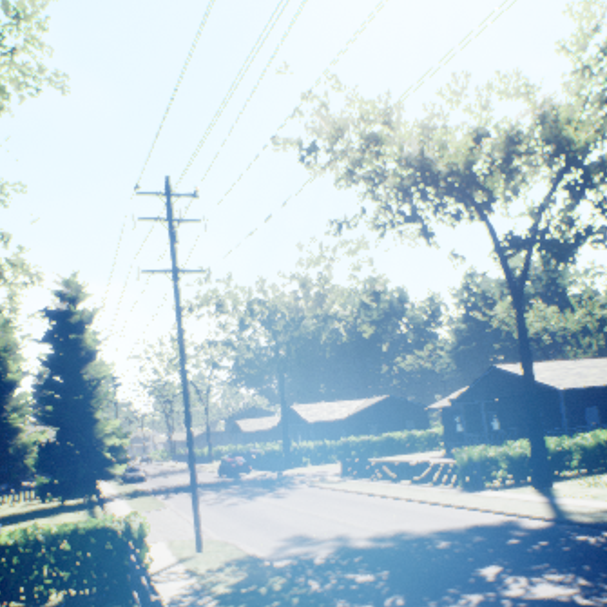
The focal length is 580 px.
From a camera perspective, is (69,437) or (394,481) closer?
(394,481)

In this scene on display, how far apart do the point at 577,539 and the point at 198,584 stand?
385 inches

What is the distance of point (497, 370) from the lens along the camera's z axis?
4137cm

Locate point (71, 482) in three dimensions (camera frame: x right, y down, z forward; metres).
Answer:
(-15.50, 11.97, 36.58)

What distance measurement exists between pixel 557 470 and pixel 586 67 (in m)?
17.7

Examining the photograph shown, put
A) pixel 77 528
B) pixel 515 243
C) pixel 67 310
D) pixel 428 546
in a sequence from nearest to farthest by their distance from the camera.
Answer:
pixel 77 528 < pixel 428 546 < pixel 515 243 < pixel 67 310

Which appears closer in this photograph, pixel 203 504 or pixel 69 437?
pixel 203 504

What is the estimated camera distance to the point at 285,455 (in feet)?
179

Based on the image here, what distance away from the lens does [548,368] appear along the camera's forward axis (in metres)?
40.6

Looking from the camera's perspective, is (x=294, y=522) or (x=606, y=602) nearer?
(x=606, y=602)

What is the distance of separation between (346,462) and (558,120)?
2307 cm

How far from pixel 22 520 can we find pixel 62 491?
7.11m

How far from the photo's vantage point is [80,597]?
13056 mm

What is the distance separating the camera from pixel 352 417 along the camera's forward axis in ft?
217

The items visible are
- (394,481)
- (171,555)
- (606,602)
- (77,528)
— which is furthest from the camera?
(394,481)

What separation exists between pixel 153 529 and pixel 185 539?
342 centimetres

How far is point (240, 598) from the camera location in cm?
1141

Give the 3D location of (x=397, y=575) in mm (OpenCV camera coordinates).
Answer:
(2131, 6228, 12592)

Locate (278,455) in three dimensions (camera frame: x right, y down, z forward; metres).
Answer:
(-2.67, 15.36, 56.27)

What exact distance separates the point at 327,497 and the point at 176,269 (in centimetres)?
1579

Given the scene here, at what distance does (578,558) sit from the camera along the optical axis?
12.7 m

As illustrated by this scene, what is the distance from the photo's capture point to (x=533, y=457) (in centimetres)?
2504

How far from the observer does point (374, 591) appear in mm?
11495
